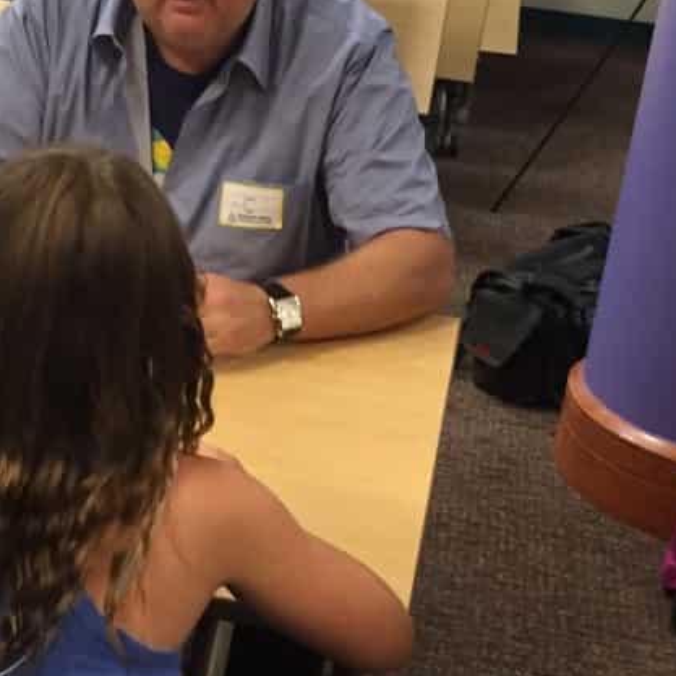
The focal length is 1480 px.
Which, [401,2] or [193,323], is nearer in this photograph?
[193,323]

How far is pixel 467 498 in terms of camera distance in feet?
9.77

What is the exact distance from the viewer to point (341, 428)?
1.53m

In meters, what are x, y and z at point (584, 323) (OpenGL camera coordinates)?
(0.55, 0.03, -3.44)

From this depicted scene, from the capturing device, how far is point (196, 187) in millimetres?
1859

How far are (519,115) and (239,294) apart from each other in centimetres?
466

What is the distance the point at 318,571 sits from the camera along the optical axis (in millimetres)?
1113

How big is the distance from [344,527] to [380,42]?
0.77 metres

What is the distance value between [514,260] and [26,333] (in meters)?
3.24

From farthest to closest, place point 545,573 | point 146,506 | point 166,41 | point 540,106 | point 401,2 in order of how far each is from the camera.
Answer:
point 540,106, point 401,2, point 545,573, point 166,41, point 146,506

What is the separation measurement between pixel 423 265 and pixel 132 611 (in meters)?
0.88

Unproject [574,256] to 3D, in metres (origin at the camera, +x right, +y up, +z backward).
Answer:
(0.57, 0.20, -3.69)

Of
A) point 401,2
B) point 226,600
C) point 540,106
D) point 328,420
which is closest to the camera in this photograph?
point 226,600

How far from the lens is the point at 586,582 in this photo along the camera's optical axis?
107 inches

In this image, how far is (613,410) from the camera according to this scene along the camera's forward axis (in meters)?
2.90

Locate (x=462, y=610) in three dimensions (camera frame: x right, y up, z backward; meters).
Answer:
(0.21, -0.47, -2.58)

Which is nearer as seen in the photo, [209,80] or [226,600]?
[226,600]

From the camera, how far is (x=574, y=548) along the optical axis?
2830mm

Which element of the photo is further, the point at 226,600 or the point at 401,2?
the point at 401,2

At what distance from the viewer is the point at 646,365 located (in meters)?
2.79

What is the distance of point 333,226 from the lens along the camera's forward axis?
1910mm

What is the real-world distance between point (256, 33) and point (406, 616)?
2.89ft

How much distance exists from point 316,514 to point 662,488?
162 cm
